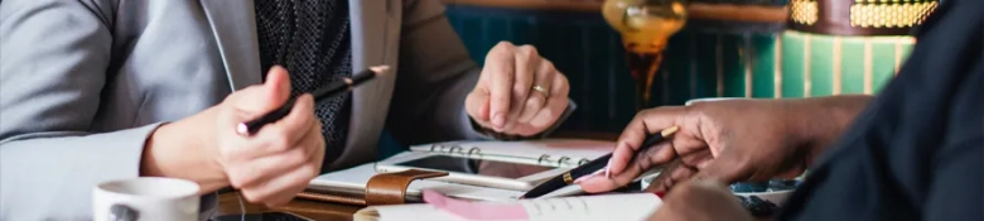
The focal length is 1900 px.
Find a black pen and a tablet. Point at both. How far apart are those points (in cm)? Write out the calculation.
Black pen: at (592, 167), depth ≈ 145.2 cm
Tablet: at (474, 171), depth ≈ 156.0 cm
Difference in the image plane ≈ 9.1 cm
Depth difference = 156.0 - 145.2 = 10.8 cm
Distance = √(difference in the image plane² + depth difference²) = √(9.1² + 10.8²) = 14.1 cm
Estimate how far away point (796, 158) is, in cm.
141.5
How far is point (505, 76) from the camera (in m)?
1.602
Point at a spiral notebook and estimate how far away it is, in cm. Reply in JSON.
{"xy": [526, 152], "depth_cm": 161.3}
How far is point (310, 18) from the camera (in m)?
1.655
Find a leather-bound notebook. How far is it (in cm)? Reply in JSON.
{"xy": [416, 179], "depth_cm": 147.2}
